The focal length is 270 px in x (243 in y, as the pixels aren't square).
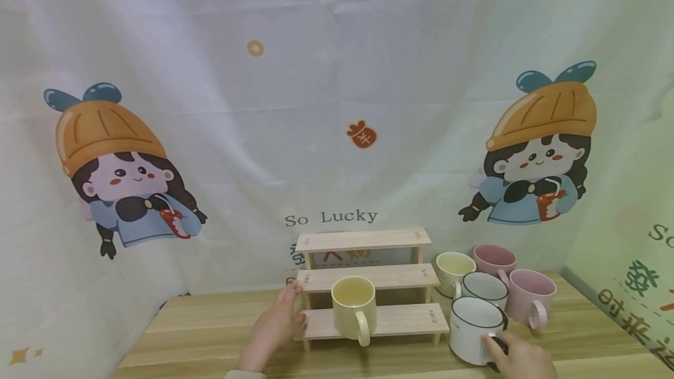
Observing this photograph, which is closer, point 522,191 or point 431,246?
point 522,191

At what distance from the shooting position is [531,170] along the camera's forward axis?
564mm

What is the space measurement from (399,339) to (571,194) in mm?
508

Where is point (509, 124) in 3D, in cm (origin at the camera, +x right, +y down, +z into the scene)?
(30.8, -13.4, 51.3)

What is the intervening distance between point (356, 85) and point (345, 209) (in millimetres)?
296

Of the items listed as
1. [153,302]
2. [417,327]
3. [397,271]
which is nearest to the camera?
[417,327]

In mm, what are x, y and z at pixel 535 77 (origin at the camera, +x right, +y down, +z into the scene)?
(335, -217, 479)

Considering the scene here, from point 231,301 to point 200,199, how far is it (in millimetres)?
315

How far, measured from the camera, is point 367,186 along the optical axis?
596mm

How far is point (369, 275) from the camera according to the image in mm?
586

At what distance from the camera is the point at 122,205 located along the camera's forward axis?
577 millimetres

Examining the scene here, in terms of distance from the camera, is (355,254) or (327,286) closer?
(327,286)

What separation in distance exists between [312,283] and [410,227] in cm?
26.1

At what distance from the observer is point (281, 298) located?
1.664 feet

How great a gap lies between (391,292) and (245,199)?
1.505 feet

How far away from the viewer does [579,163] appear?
56.6 centimetres

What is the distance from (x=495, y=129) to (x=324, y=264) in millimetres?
511

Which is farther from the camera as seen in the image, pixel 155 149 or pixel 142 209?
pixel 142 209

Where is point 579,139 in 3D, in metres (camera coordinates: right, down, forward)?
(0.467, -0.109, 0.544)

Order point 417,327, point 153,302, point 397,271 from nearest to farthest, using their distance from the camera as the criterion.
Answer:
point 417,327, point 397,271, point 153,302

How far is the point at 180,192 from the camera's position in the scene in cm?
57.1

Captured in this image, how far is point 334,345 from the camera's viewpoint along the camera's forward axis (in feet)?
1.790

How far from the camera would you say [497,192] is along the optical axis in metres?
0.588
